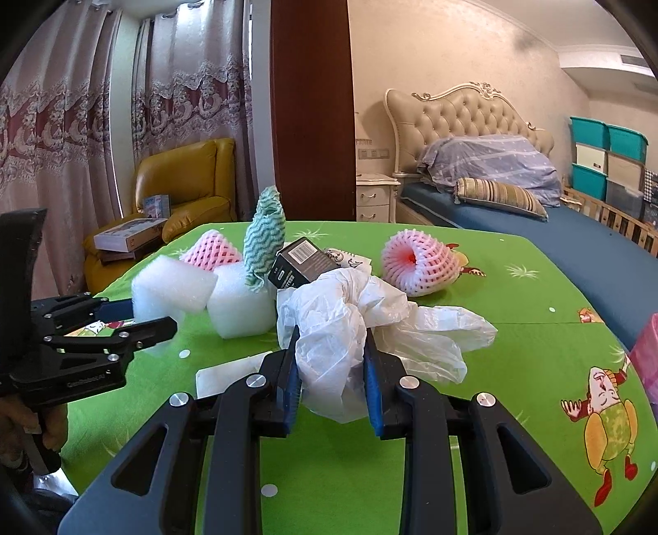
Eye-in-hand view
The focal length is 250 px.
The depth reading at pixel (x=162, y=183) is 5 feet.
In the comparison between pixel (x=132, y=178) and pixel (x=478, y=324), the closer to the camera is pixel (x=478, y=324).
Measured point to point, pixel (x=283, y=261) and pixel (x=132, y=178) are 7 feet apart.
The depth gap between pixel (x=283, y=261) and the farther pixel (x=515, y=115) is 5 feet.
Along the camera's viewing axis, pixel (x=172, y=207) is 5 feet out.
